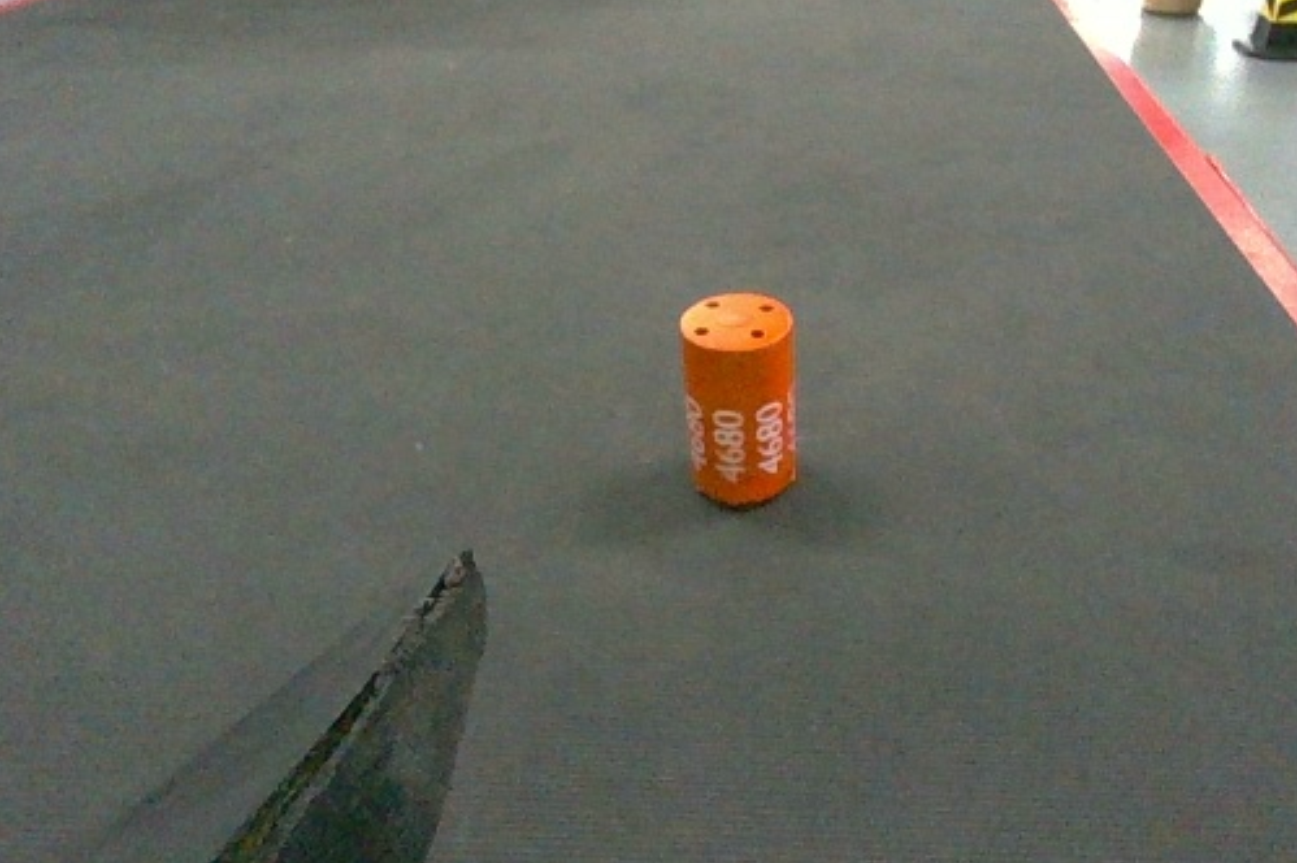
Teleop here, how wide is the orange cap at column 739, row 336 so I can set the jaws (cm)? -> It's about 4.3cm across.
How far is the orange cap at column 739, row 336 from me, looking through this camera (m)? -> Its depth is about 0.401m.
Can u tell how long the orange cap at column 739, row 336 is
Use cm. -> Estimated 8.6cm.
